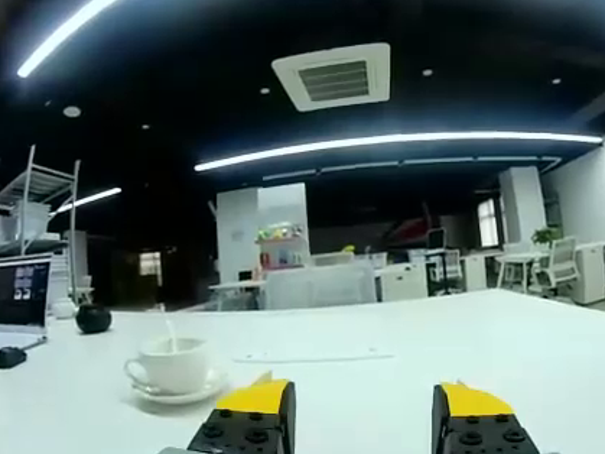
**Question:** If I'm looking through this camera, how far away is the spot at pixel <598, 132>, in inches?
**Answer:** 116.9 in.

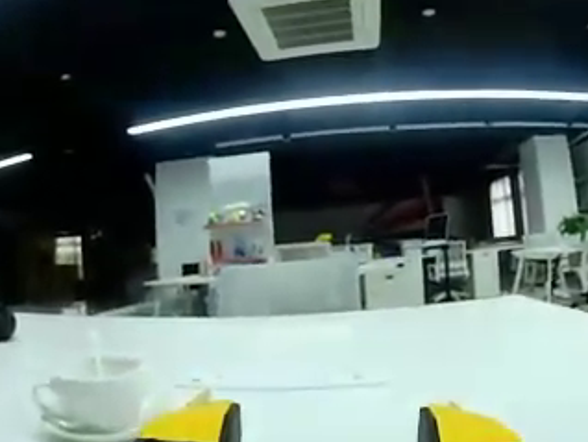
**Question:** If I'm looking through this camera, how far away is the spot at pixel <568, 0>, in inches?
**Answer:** 79.9 in.

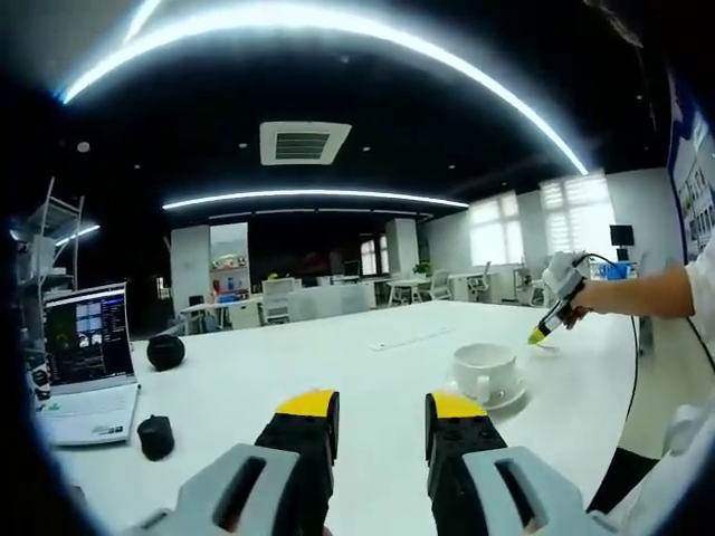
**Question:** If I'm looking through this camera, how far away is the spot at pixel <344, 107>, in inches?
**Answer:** 71.8 in.

